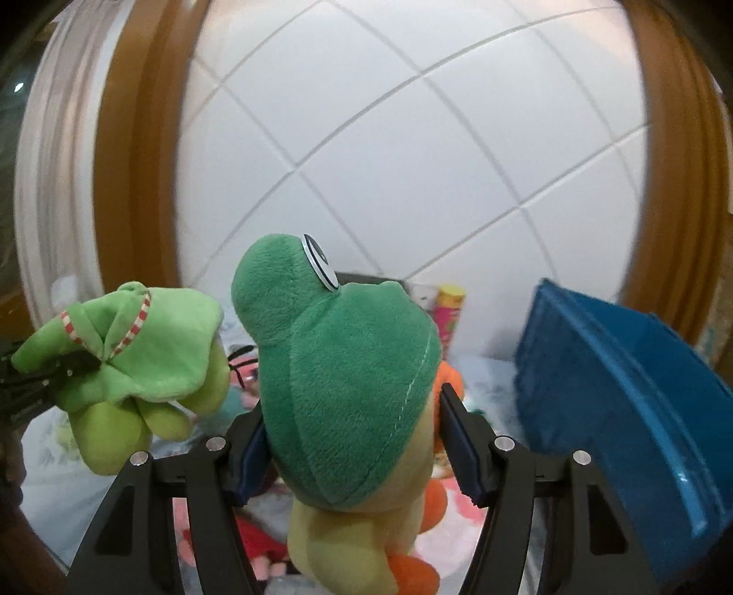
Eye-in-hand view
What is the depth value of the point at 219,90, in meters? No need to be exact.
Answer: roughly 0.59m
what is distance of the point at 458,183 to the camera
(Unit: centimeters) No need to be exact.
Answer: roughly 63cm
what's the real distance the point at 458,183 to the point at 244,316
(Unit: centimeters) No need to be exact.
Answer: roughly 69cm
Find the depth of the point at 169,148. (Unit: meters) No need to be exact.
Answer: roughly 0.63m
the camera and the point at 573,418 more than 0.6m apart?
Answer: no
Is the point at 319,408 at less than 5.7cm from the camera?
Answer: no
